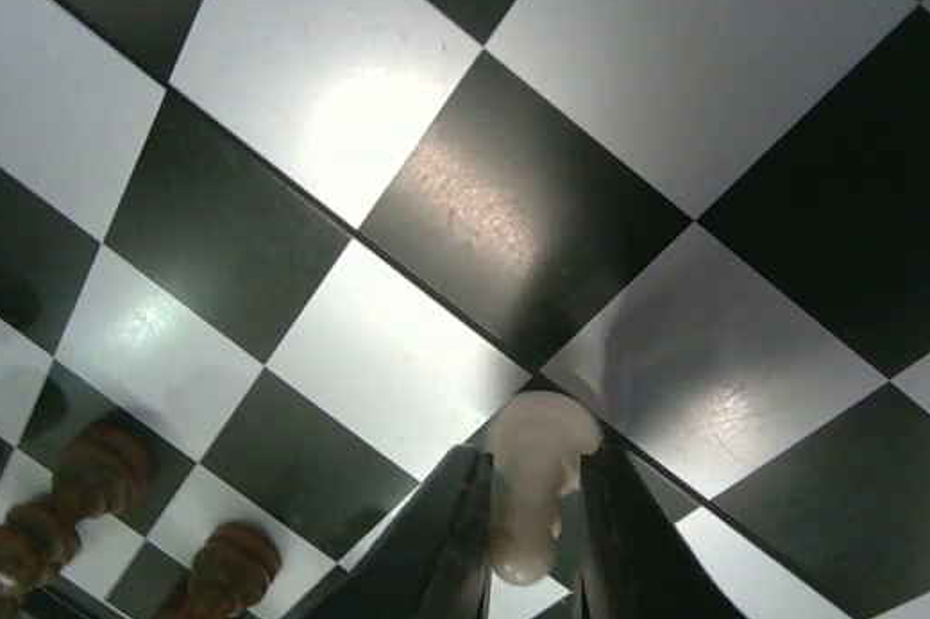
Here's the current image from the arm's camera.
[request] How far are the gripper fingertips from the white pawn at <539, 437>?
[reply] 0.006 m
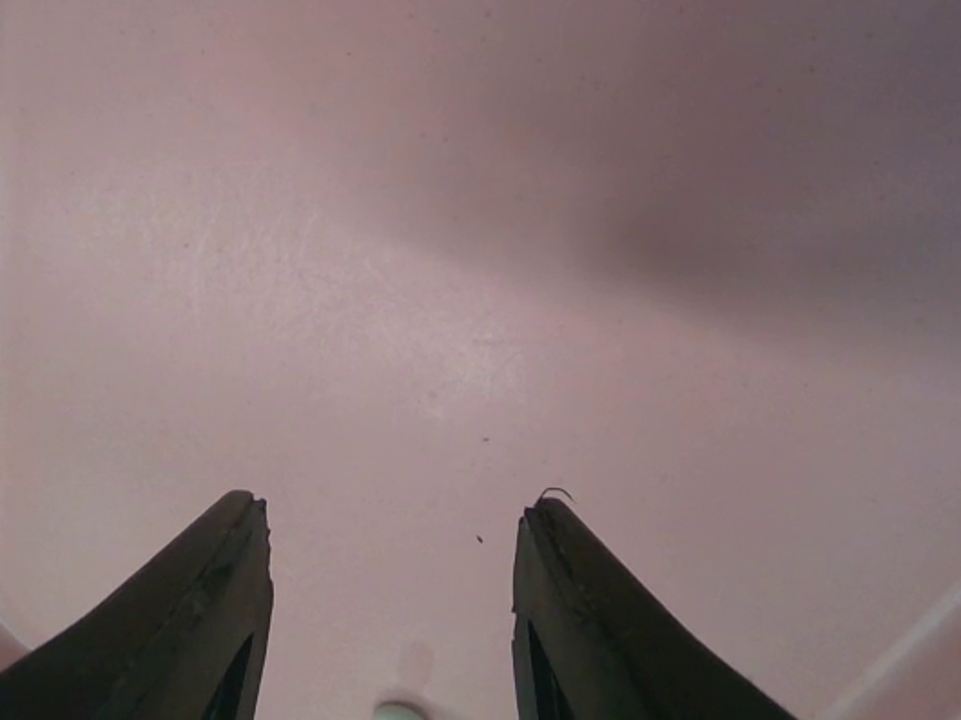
[request] How far are the gripper fingertips from the pink tray at <387, 193>?
[A] 0.013 m [B] 0.128 m [C] 0.027 m [D] 0.059 m
[reply] D
